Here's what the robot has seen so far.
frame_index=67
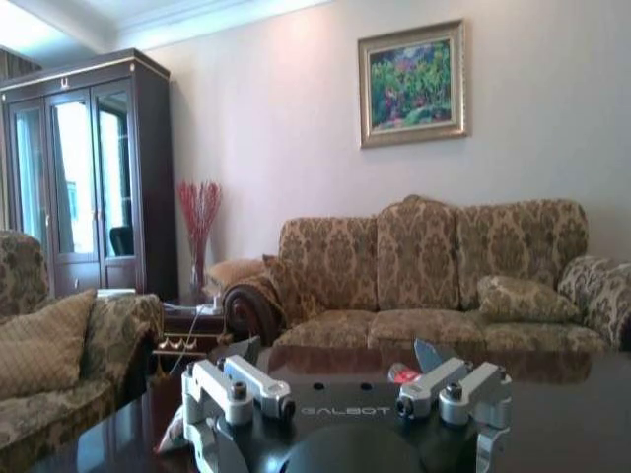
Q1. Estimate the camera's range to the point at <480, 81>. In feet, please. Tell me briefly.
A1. Roughly 7.7 ft.

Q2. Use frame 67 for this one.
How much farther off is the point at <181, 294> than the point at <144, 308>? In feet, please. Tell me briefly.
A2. Something like 5.0 ft.

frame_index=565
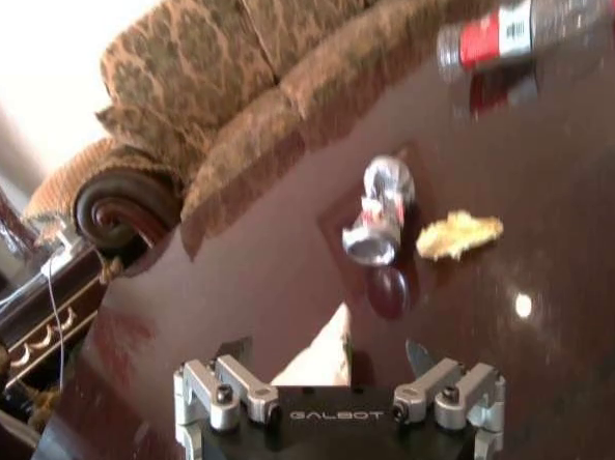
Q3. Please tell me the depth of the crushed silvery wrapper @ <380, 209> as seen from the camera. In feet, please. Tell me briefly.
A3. Somewhere near 1.1 ft.

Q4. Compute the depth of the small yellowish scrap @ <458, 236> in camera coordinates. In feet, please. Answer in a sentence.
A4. It's about 1.0 ft away.

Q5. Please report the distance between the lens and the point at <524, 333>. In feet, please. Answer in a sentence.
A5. The point at <524, 333> sits about 0.7 ft away.

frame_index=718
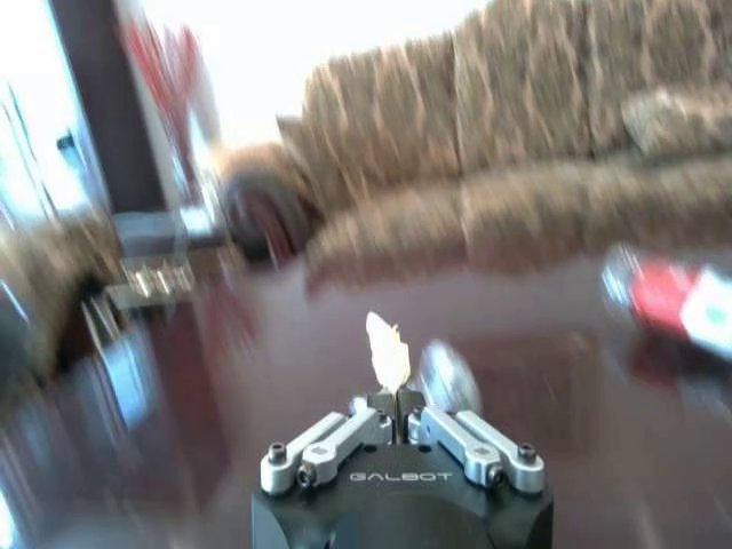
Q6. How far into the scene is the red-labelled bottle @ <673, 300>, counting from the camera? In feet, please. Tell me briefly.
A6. Roughly 1.2 ft.

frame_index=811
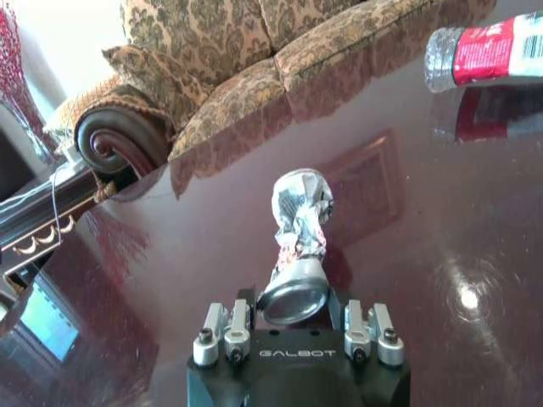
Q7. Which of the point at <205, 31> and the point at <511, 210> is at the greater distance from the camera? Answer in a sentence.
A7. That's the point at <205, 31>.

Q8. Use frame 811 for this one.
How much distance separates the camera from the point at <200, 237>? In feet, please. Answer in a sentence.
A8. Its depth is about 1.2 ft.

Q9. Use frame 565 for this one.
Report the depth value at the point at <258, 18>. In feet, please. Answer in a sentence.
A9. The depth is 5.4 ft.

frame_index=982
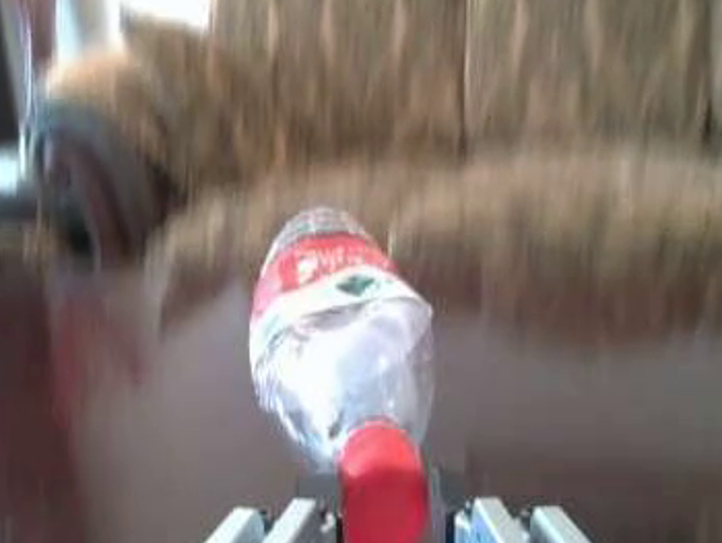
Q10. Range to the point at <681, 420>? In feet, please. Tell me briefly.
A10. Roughly 1.3 ft.

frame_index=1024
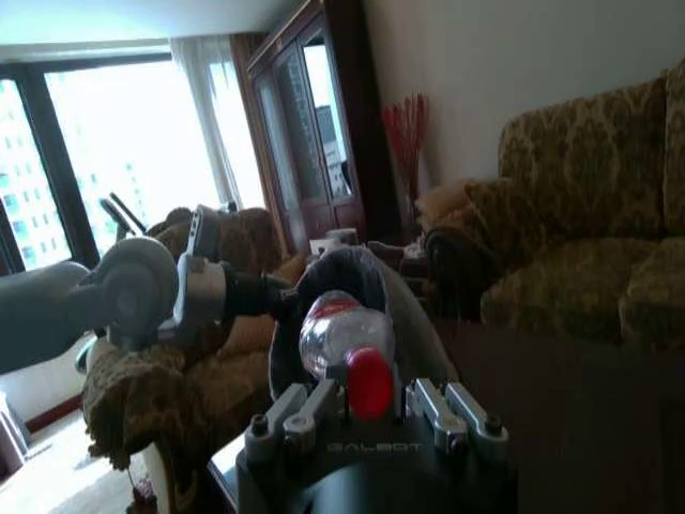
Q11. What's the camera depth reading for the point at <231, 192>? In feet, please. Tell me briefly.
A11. Maybe 13.4 ft.

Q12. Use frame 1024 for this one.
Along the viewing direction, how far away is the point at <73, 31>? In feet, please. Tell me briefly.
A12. About 9.2 ft from the camera.

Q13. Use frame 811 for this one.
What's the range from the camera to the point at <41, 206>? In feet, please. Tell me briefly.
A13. Somewhere near 4.2 ft.

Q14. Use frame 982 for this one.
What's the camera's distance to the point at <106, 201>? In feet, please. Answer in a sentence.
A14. I'd estimate 4.6 ft.

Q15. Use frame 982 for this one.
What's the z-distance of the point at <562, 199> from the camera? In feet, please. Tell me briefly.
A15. Roughly 3.5 ft from the viewpoint.

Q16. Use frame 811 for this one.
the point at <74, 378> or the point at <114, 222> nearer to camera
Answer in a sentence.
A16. The point at <74, 378> is nearer the lens.

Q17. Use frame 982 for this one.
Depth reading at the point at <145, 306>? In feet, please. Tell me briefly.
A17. Roughly 2.4 ft from the viewpoint.

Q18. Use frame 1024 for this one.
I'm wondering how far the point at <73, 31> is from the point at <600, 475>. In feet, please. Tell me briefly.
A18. Somewhere around 12.6 ft.

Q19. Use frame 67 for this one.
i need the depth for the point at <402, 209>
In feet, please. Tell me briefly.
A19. Depth: 7.5 ft.

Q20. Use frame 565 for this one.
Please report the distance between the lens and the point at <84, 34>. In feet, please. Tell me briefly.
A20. Roughly 5.9 ft.

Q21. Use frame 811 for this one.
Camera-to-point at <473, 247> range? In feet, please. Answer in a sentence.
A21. It's about 0.6 ft away.

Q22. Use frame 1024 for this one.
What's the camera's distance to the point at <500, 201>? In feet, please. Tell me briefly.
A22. 5.4 ft.

